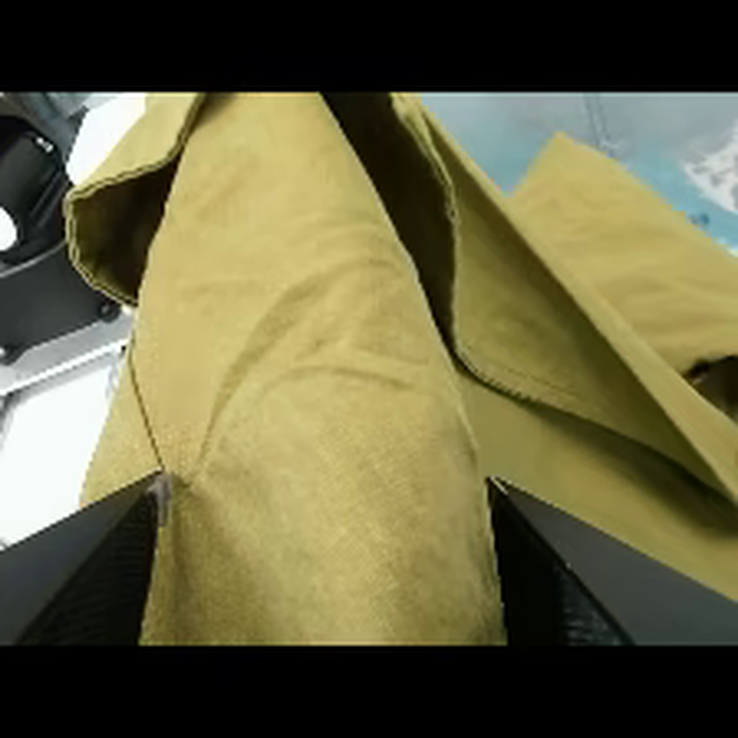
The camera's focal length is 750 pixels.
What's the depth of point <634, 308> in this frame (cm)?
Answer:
36.0
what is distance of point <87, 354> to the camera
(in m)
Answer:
0.650
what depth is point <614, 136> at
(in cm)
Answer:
52.4
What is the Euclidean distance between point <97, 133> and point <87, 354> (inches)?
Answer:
21.9
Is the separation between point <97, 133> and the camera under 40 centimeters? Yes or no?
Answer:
no
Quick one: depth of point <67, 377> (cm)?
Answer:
64.9
